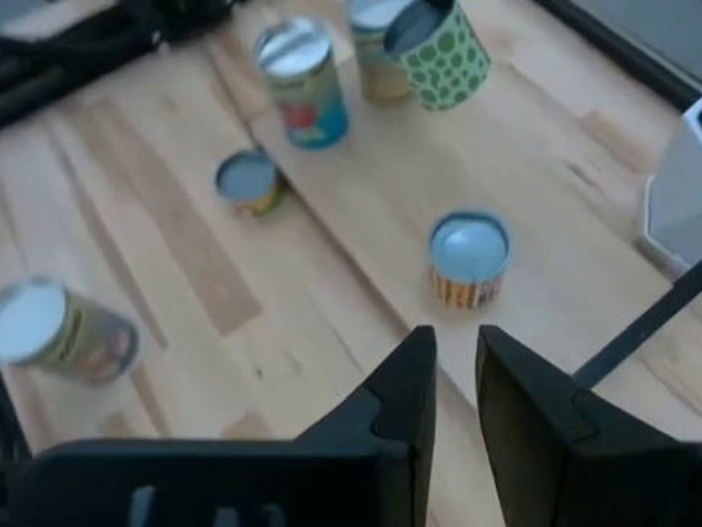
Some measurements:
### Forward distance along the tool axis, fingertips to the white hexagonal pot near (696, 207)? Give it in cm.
About 26.9 cm along the axis.

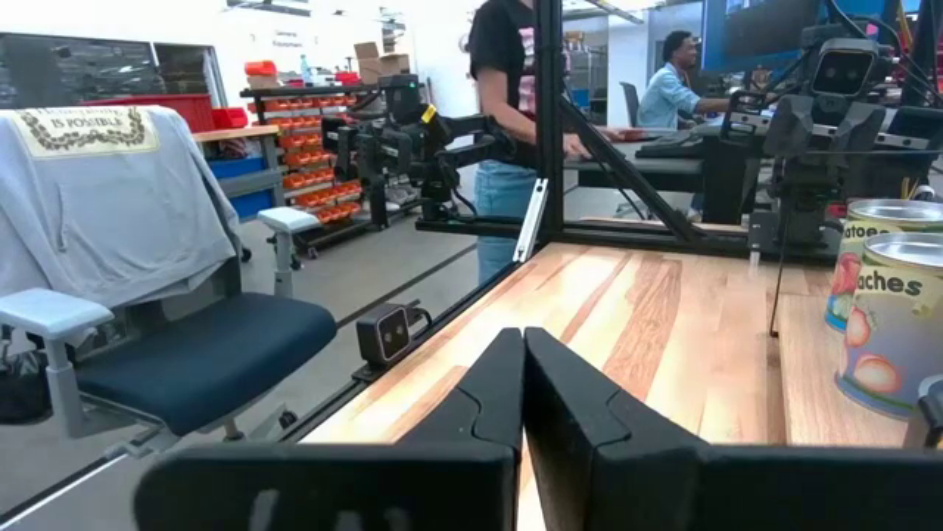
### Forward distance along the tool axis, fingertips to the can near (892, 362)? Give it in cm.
About 15.7 cm along the axis.

